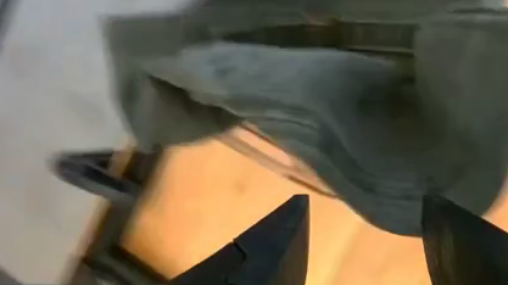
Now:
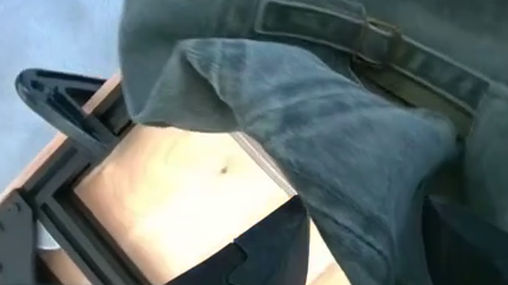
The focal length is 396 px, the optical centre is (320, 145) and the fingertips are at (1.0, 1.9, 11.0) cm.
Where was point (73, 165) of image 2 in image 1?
[115, 222]
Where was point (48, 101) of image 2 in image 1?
[82, 175]
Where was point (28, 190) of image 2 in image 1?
[89, 256]
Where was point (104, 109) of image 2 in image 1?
[129, 169]
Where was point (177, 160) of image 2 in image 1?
[199, 192]
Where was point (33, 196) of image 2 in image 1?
[94, 261]
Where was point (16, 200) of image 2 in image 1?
[80, 266]
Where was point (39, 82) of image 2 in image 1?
[72, 163]
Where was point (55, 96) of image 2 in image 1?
[87, 170]
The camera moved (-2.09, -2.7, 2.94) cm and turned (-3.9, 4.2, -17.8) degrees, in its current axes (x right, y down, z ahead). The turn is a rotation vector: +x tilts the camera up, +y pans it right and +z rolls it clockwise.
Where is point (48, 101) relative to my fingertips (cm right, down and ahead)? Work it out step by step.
Match in image 1: (82, 175)
Lens distortion: small
Corrected for the turn = (82, 175) rotated by (3.9, -4.2, 17.8) degrees = (47, 67)
Disparity in y = 67 - 101 = -34 px
Pixels from centre = 67 - 145 = -78 px
Depth = (focal length × move down - pixels from centre × move ahead) / disparity = (396 × (-2.7) - (-78) × 2.94) / (-34) = (-1069.2 - (-229.32)) / (-34) = -839.88 / (-34) = 24.7 cm
Right of the camera ≈ -17.2 cm
Down from the camera ≈ -2.8 cm
From the fingertips = (right, down, depth) - fingertips = (-17.2, -2.8, 24.7) - (1.0, 1.9, 11.0) = (-18.2, -4.7, 13.7) cm
If I closed now, would that point be between the fingertips? no
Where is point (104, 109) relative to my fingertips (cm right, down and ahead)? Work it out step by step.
Match in image 1: (129, 169)
Lens distortion: small
Corrected for the turn = (129, 169) rotated by (3.9, -4.2, 17.8) degrees = (98, 76)
Disparity in y = 76 - 109 = -33 px
Pixels from centre = 76 - 145 = -69 px
Depth = (focal length × move down - pixels from centre × move ahead) / disparity = (396 × (-2.7) - (-69) × 2.94) / (-33) = (-1069.2 - (-202.86)) / (-33) = -866.34 / (-33) = 26.3 cm
Right of the camera ≈ -14.5 cm
Down from the camera ≈ -2.4 cm
From the fingertips = (right, down, depth) - fingertips = (-14.5, -2.4, 26.3) - (1.0, 1.9, 11.0) = (-15.5, -4.3, 15.3) cm
If I closed now, would that point be between the fingertips? no
